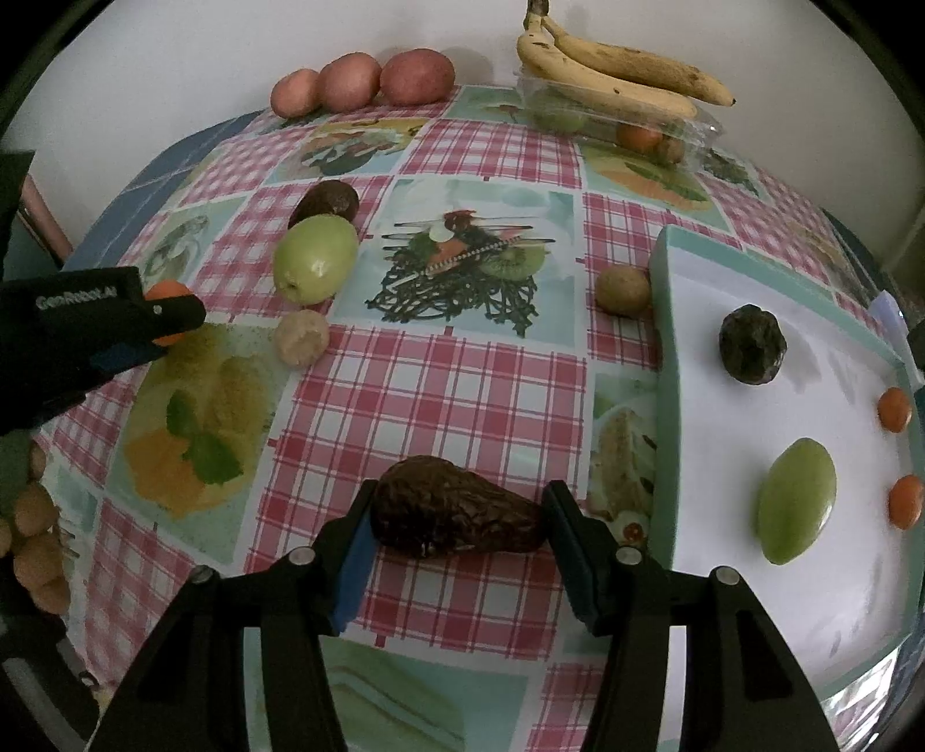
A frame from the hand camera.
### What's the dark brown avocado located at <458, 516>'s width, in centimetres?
2.7

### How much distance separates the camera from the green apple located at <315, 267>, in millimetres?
141

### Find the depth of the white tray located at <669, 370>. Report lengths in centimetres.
12.2

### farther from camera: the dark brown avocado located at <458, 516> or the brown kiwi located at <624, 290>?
brown kiwi

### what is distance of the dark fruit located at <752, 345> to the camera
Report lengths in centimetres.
11.7

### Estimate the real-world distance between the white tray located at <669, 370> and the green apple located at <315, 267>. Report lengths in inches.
6.1

